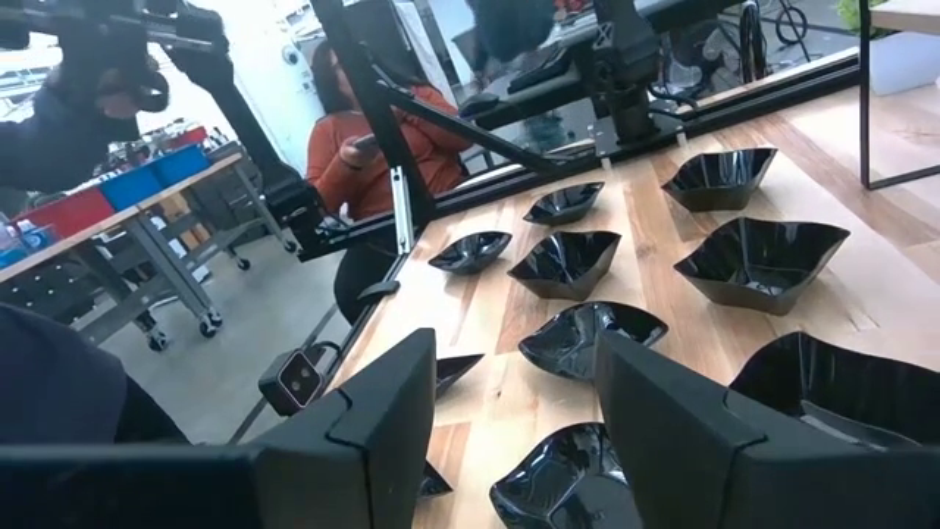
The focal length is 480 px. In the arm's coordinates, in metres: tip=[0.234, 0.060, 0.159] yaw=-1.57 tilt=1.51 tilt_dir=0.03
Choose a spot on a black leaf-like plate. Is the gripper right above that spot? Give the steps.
Black leaf-like plate: at (758, 259)
Where the gripper would land: below the image
Error right in the image ≈ 0.169 m
Error up in the image ≈ 0.255 m
Image right, in the arm's axes = (cos(yaw), sin(yaw)) = (cos(-1.57), sin(-1.57)) = (0.001, -1.000)
Image up, in the arm's axes = (-sin(yaw), cos(yaw)) = (1.000, 0.001)
Move = error right * image right + error up * image up = 0.169 * (0.001, -1.000) + 0.255 * (1.000, 0.001) = (0.255, -0.169) m
New position = tip + move = (0.234, 0.060) + (0.255, -0.169) = (0.489, -0.109) m
Length of the move = sqrt(0.255^2 + (-0.169)^2) = 0.306 m
Lined up (within 0.02 m)? 0.306 >= 0.02, so no
